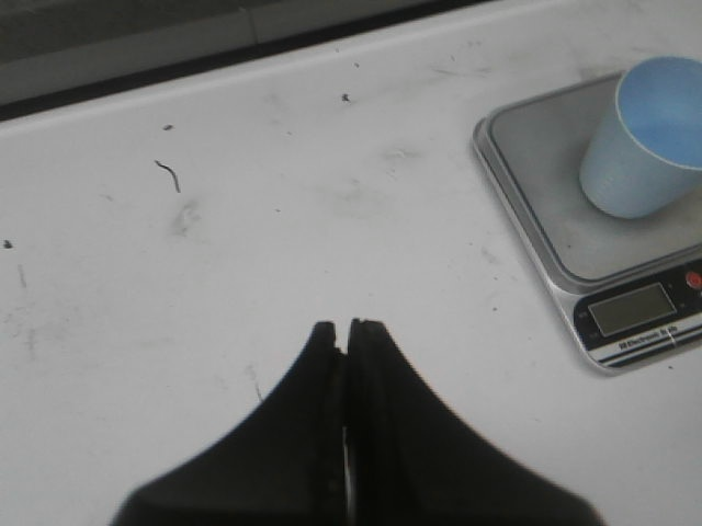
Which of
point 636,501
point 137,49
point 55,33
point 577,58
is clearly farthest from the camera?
point 577,58

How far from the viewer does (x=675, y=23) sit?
483 millimetres

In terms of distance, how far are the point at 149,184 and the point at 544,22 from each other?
368mm

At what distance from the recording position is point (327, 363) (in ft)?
0.324

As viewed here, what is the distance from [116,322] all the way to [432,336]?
21.6 cm

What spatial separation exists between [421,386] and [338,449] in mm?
18

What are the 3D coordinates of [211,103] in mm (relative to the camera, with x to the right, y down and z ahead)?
(-116, -112, 447)

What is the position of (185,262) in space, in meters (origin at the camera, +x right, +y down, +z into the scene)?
(-0.120, 0.017, 0.389)

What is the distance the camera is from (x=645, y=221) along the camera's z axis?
14.31 inches

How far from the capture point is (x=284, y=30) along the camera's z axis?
1.497ft

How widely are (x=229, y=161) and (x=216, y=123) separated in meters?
0.039

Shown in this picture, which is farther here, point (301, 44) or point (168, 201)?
point (301, 44)

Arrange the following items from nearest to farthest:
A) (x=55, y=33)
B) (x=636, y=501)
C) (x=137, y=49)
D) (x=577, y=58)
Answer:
(x=636, y=501) → (x=55, y=33) → (x=137, y=49) → (x=577, y=58)

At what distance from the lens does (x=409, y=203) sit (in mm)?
411

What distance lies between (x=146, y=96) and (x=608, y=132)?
0.348 metres

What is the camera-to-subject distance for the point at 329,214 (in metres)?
0.407

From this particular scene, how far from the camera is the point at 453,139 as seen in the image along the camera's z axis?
43.5 centimetres

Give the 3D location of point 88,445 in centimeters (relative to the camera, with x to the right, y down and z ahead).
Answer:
(-16.3, 12.8, 33.7)

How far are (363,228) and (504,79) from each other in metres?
0.185

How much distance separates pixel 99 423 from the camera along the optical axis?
1.122ft

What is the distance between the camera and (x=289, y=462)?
0.065 meters

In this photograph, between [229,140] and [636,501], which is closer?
[636,501]

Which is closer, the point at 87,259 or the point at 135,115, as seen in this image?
the point at 87,259
